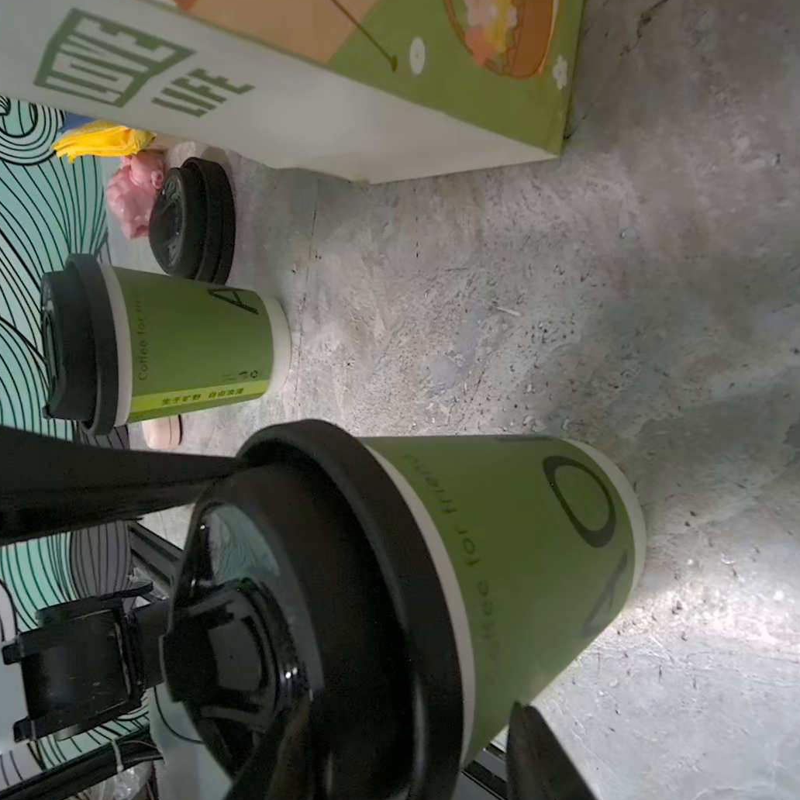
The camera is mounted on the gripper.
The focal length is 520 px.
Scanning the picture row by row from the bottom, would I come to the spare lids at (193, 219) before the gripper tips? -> No.
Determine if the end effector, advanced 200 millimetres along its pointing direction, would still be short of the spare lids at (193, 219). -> Yes.
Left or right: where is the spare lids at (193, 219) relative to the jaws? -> Left.
